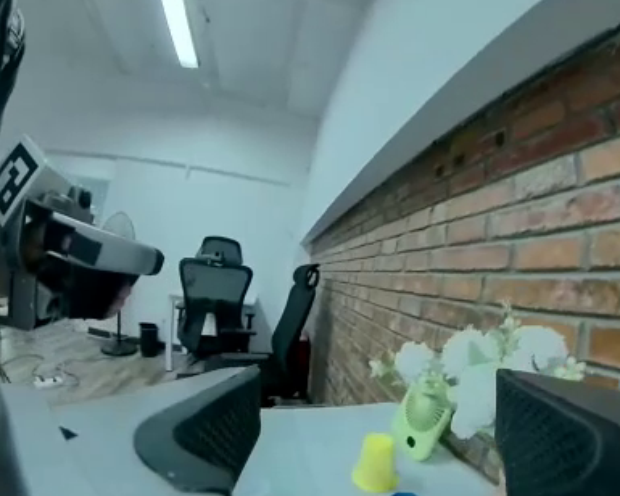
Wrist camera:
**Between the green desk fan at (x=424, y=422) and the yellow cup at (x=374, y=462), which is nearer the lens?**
the yellow cup

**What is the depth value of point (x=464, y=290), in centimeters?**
39.6cm

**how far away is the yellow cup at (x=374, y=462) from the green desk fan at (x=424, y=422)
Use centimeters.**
14.0cm

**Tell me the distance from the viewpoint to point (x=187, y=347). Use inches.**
66.0in

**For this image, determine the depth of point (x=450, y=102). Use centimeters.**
36.9cm

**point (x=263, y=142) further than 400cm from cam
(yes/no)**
no

